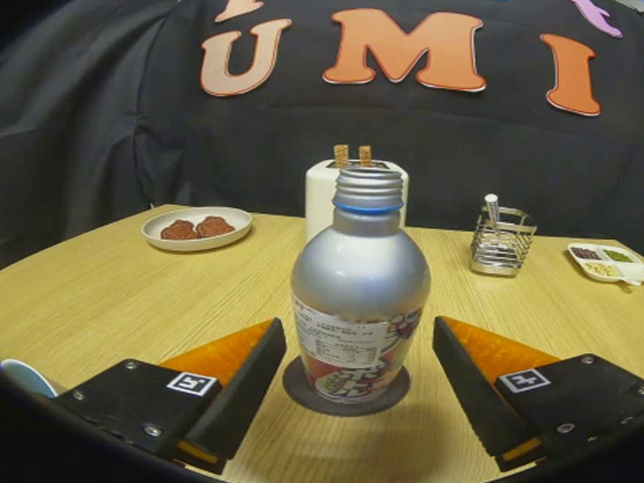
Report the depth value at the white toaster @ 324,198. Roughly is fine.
391 millimetres
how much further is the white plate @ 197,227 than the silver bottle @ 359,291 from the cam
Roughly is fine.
392 millimetres
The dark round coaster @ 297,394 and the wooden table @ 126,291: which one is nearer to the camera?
the dark round coaster
